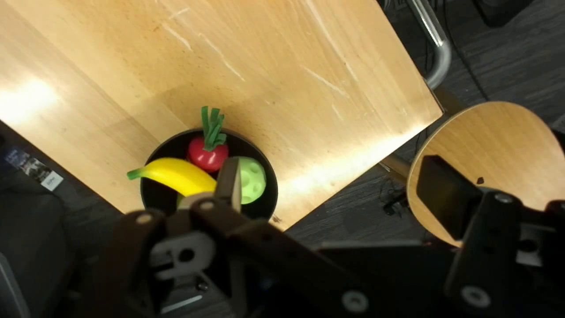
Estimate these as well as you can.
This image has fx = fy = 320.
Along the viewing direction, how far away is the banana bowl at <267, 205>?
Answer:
43.6cm
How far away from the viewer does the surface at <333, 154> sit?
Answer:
47.6cm
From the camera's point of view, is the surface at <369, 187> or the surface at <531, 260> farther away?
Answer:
The surface at <369, 187>
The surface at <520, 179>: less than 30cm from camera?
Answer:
Nope
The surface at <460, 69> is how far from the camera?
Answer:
133.2cm
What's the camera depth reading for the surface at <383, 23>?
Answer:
40.7cm
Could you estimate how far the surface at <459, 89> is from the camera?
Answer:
136.5cm
